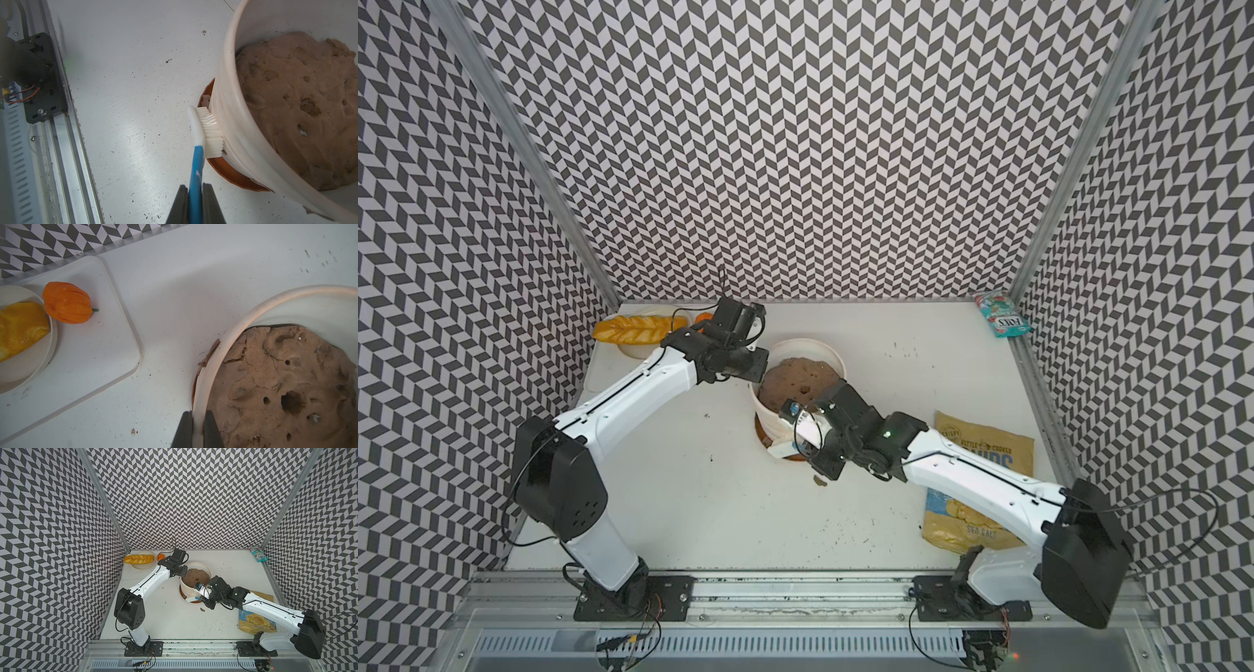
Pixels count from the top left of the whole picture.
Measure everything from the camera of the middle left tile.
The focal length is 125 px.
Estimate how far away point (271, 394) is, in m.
0.12
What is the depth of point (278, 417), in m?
0.12
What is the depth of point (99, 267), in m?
0.28
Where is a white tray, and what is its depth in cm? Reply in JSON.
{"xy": [108, 340], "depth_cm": 24.3}
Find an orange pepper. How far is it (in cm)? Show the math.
Pixel: (68, 303)
Endpoints: (59, 320), (74, 285)
Span in pixels = sqrt((74 - 59)^2 + (320 - 285)^2) = 38 px
Real span: about 6.2 cm
Depth = focal length * real span / span in pixels = 125 * 6.2 / 38 = 20.4 cm
